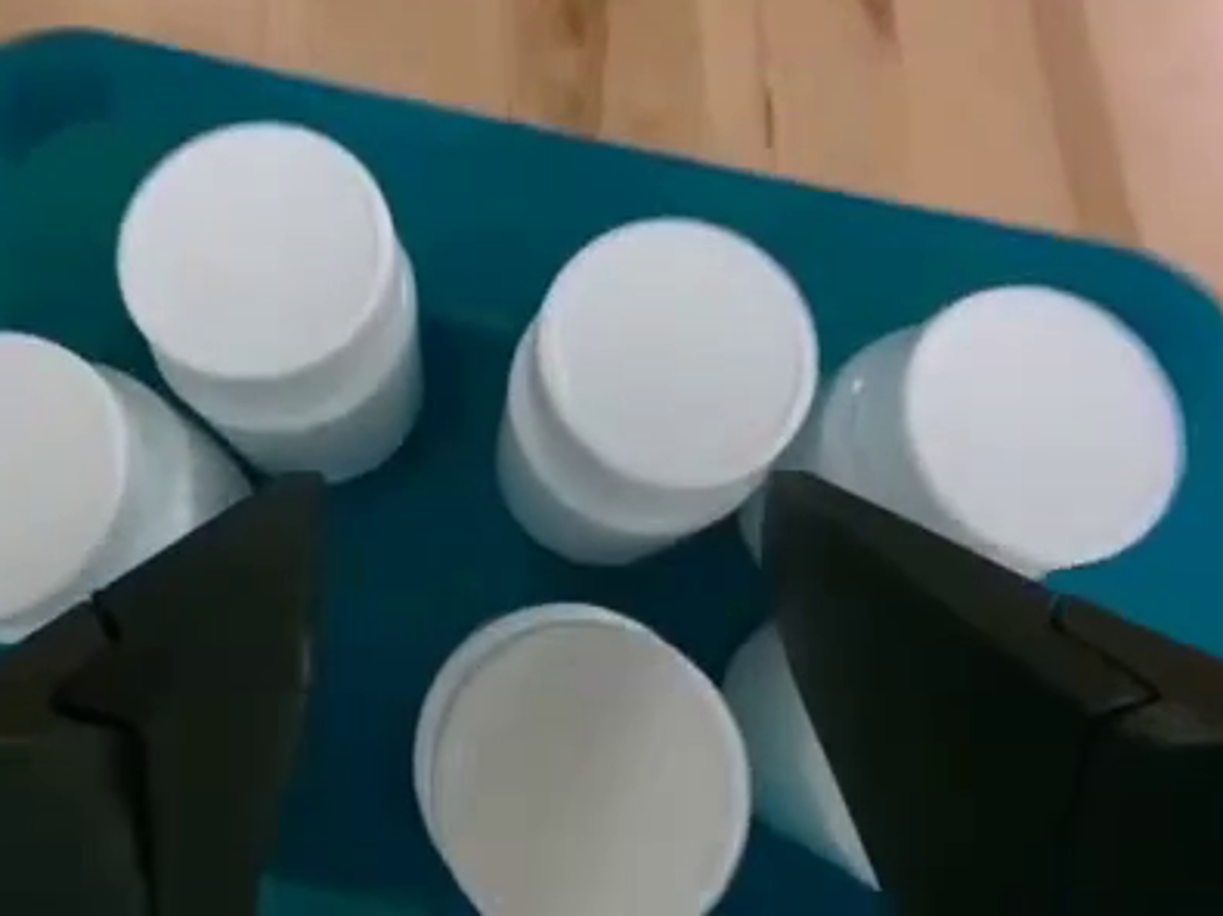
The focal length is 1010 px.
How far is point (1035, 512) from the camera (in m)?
0.121
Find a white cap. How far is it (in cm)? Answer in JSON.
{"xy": [583, 787], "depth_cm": 11.5}
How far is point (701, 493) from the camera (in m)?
0.124
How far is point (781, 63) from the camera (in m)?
0.221
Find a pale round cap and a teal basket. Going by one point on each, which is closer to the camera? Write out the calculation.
Pale round cap: at (679, 354), depth ≈ 12.6 cm
Teal basket: at (60, 116), depth ≈ 14.8 cm
Compare the depths: 12.6 < 14.8
Closer to the camera: pale round cap
